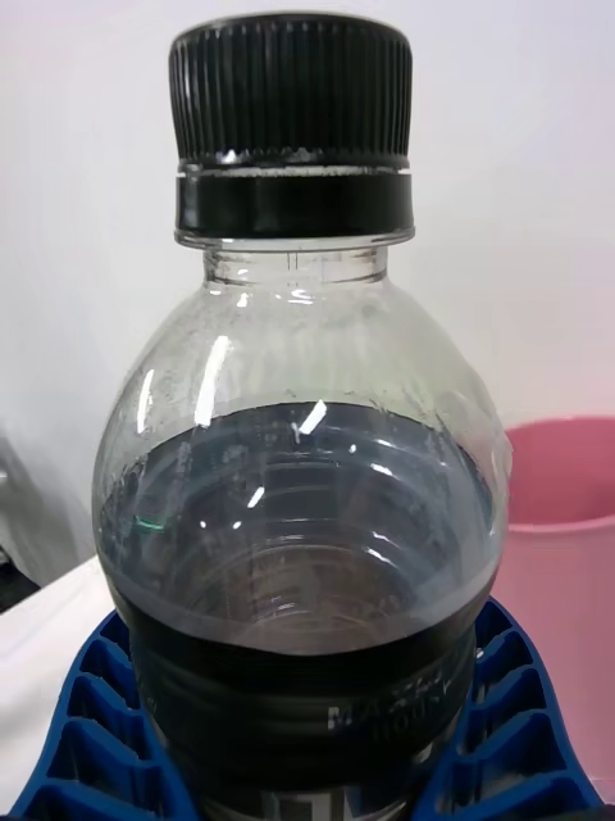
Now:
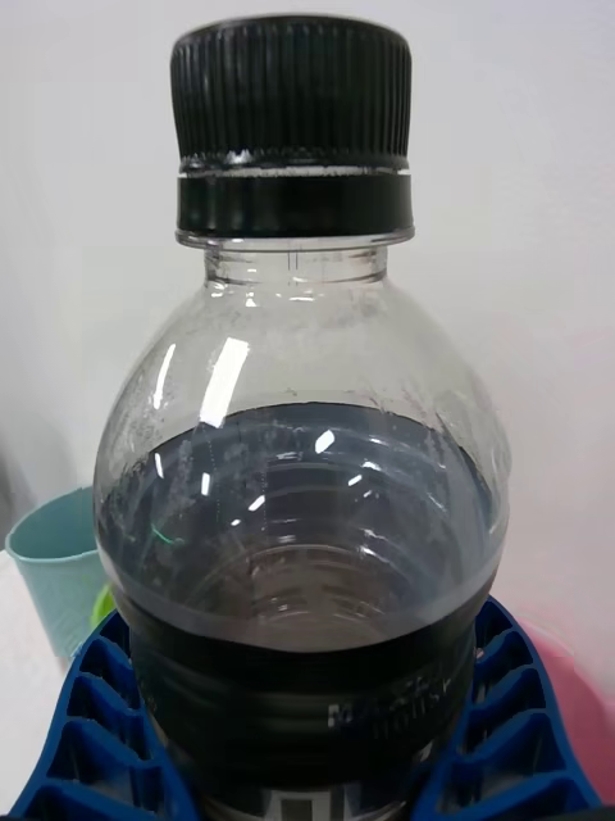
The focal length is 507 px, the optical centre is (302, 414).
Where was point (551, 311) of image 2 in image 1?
[558, 167]
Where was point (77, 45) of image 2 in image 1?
[132, 83]
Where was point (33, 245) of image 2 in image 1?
[92, 266]
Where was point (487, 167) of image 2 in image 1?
[493, 79]
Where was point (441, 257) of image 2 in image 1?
[468, 155]
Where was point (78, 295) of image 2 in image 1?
[140, 298]
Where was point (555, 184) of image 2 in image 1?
[545, 75]
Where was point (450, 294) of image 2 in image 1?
[480, 181]
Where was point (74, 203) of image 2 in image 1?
[133, 216]
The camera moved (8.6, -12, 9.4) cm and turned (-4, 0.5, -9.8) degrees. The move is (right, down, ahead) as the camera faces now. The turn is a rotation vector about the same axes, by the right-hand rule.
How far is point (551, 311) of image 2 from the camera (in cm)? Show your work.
In image 1: (558, 167)
Lens distortion: small
Corrected for the turn = (558, 167) rotated by (4, -0.5, 9.8) degrees = (604, 172)
Parallax in y = 172 - 311 = -139 px
Pixels from centre = 172 - 414 = -242 px
Depth = (focal length × move down - pixels from centre × move ahead) / parallax = (507 × (-12) - (-242) × 9.4) / (-139) = (-6084 - (-2274.8)) / (-139) = -3809.2 / (-139) = 27.4 cm
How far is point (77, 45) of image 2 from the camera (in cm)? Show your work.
In image 1: (132, 83)
Lens distortion: too large to triangulate
Estimated depth ≈ 51.1 cm
